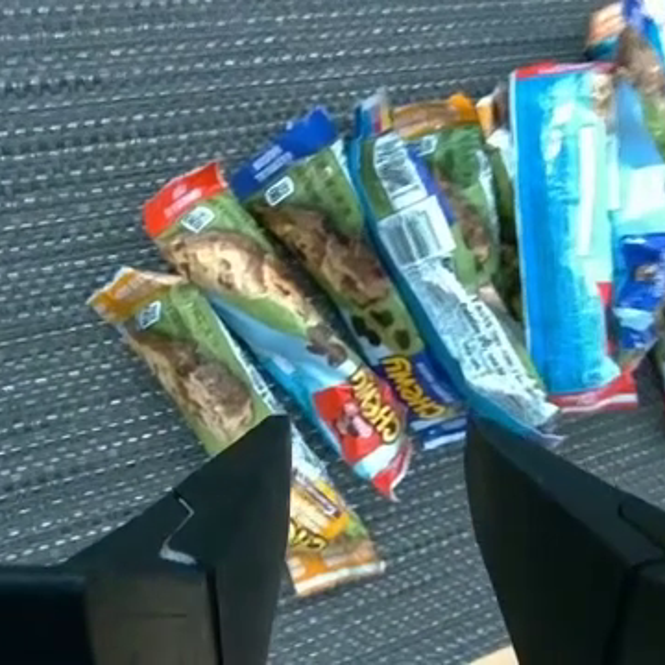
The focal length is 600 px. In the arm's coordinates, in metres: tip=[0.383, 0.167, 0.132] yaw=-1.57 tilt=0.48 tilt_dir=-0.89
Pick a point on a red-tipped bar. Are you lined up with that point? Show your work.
Red-tipped bar: at (283, 326)
Where the gripper would land: (248, 382)
Error right in the image ≈ 0.010 m
Error up in the image ≈ 0.018 m
Image right, in the arm's axes = (cos(yaw), sin(yaw)) = (cos(-1.57), sin(-1.57)) = (0.001, -1.000)
Image up, in the arm's axes = (-sin(yaw), cos(yaw)) = (1.000, 0.001)
Move = error right × image right + error up × image up = 0.010 × (0.001, -1.000) + 0.018 × (1.000, 0.001) = (0.018, -0.010) m
Goal = tip + move = (0.383, 0.167) + (0.018, -0.010) = (0.401, 0.157) m
Length of the move = √(0.018² + (-0.010)²) = 0.021 m
Lined up (within 0.02 m)? 0.021 ≥ 0.02, so no
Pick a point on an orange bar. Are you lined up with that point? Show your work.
Orange bar: at (193, 372)
Where the gripper would land: (248, 382)
Error right in the image ≈ -0.019 m
Error up in the image ≈ 0.004 m
Image right, in the arm's axes = (cos(yaw), sin(yaw)) = (cos(-1.57), sin(-1.57)) = (0.001, -1.000)
Image up, in the arm's axes = (-sin(yaw), cos(yaw)) = (1.000, 0.001)
Move = error right × image right + error up × image up = -0.019 × (0.001, -1.000) + 0.004 × (1.000, 0.001) = (0.004, 0.019) m
Goal = tip + move = (0.383, 0.167) + (0.004, 0.019) = (0.387, 0.186) m
Length of the move = √(0.004² + 0.019²) = 0.019 m
Lined up (within 0.02 m)? 0.019 < 0.02, so yes
